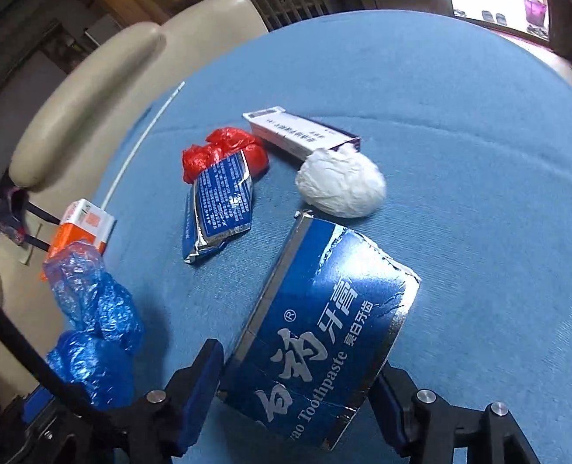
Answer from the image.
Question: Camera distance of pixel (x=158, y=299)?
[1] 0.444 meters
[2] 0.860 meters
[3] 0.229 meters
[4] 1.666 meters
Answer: 3

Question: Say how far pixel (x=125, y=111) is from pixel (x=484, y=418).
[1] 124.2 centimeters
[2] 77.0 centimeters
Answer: 2

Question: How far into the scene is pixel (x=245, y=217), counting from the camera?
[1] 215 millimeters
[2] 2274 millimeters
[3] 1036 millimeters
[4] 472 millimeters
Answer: 1

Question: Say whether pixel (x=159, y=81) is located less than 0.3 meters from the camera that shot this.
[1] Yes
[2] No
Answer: 2

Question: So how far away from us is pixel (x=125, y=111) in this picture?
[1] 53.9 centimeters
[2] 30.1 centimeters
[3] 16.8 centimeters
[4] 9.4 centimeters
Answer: 1

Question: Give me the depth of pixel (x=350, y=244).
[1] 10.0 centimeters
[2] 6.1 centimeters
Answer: 1

